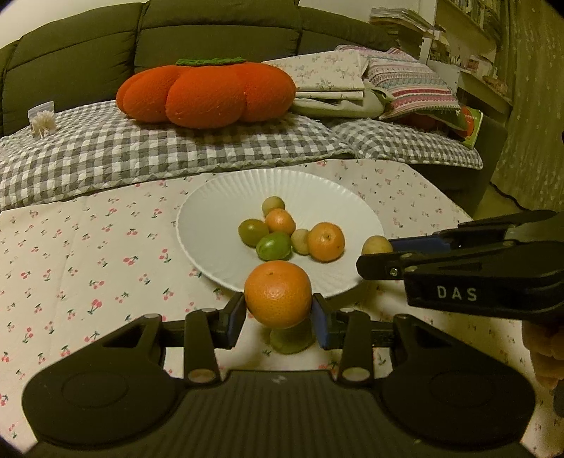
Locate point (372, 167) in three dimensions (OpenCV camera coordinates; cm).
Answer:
(17.7, -12.9, 46.0)

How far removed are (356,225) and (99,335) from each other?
282 mm

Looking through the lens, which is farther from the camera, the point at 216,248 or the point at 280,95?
the point at 280,95

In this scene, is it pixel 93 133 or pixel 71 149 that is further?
pixel 93 133

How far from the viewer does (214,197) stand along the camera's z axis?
0.972 feet

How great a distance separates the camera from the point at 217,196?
11.76 inches

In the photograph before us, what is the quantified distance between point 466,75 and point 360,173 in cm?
133.3

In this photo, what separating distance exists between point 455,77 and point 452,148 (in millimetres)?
870

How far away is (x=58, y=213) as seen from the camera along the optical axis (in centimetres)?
28.7

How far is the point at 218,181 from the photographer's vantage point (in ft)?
1.02

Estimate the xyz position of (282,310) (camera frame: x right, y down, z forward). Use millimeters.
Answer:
(2, 39, 134)

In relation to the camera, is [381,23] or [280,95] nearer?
[280,95]

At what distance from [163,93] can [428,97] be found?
0.67 m

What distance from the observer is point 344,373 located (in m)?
0.06

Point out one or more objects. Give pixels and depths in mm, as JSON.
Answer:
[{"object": "white plate", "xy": [212, 211], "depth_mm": 282}, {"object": "greenish fruit", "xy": [292, 339], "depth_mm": 190}, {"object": "cherry-print tabletop", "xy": [88, 264], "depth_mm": 232}, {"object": "large mandarin", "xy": [277, 294], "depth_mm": 135}]

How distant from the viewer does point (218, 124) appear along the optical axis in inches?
15.35

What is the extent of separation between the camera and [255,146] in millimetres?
422

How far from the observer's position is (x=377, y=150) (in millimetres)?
498
